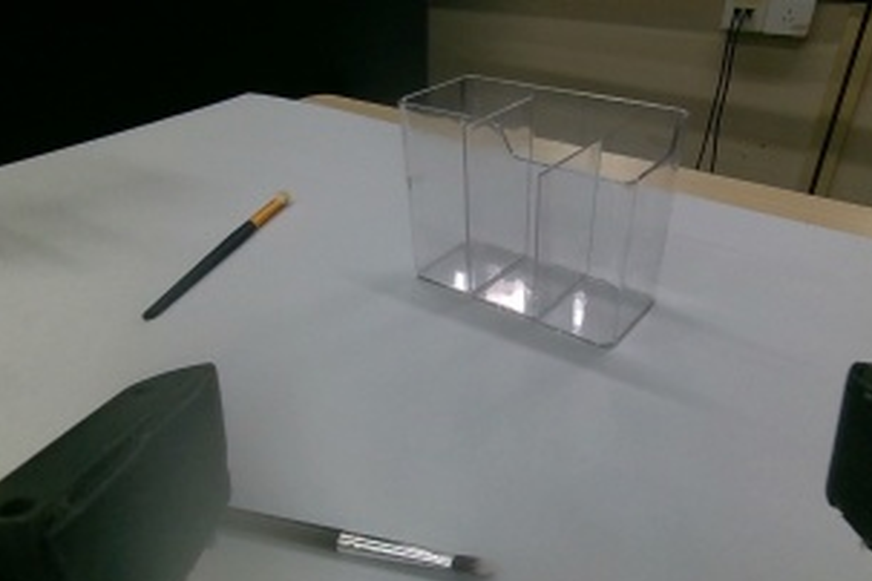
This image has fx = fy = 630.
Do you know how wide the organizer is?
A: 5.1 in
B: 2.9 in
A
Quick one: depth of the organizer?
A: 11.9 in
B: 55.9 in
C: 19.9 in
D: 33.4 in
A
